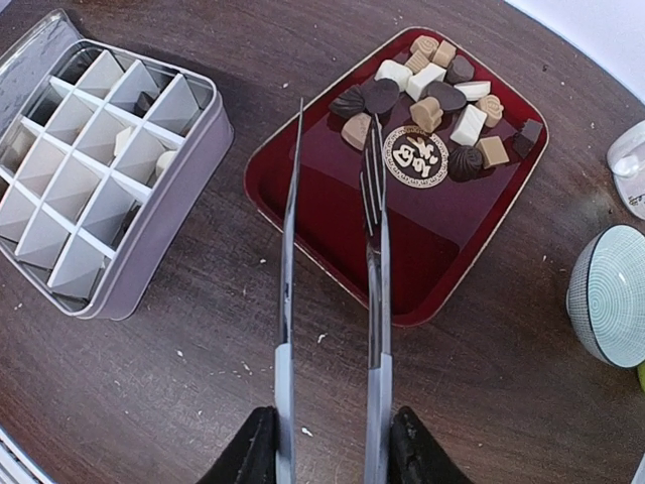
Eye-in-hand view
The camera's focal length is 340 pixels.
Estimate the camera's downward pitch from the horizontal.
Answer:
Roughly 77 deg
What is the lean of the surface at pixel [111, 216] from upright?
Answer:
Roughly 1 deg
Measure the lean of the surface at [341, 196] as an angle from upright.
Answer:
Roughly 89 deg
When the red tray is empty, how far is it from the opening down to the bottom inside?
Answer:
Roughly 0.018 m
